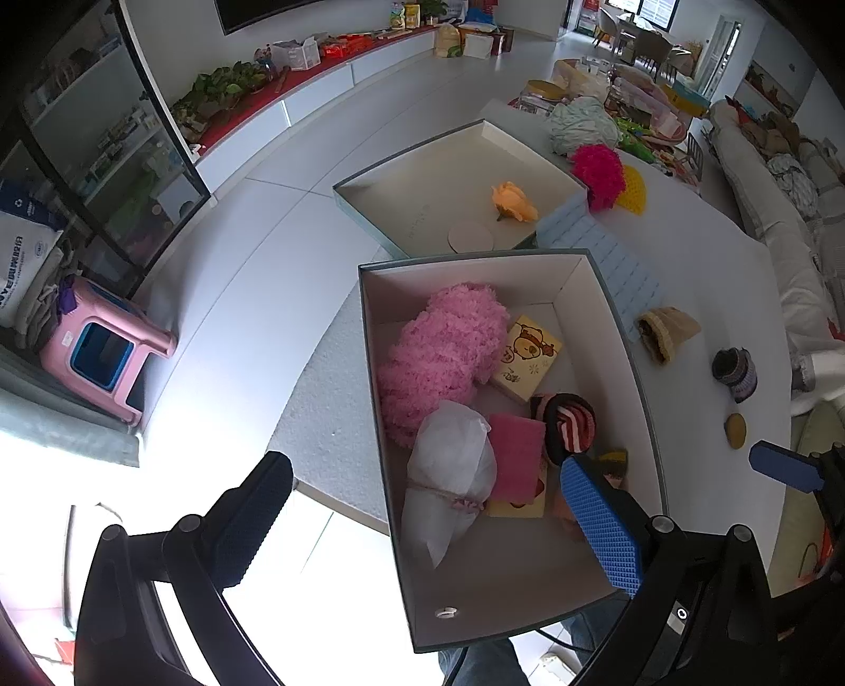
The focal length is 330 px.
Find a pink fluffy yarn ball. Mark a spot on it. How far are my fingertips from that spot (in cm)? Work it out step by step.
Where the fingertips would meet: pixel (422, 442), depth ≈ 13.1 cm
Pink fluffy yarn ball: pixel (450, 349), depth ≈ 24.3 cm
Ahead = object depth − fingertip depth = 24.3 − 13.1 = 11.2 cm
Right of the fingertips ≈ 2.0 cm
Down from the fingertips ≈ -4.2 cm
Straight-line distance = √(ahead² + right² + down²) = √(11.2² + 2.0² + (-4.2)²) = 12.1 cm
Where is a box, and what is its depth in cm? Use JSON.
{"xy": [432, 187], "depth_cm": 38.5}
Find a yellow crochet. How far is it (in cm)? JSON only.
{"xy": [635, 193], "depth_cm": 39.6}
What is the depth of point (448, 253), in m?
0.35
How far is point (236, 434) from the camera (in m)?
0.80
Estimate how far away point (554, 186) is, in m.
0.39
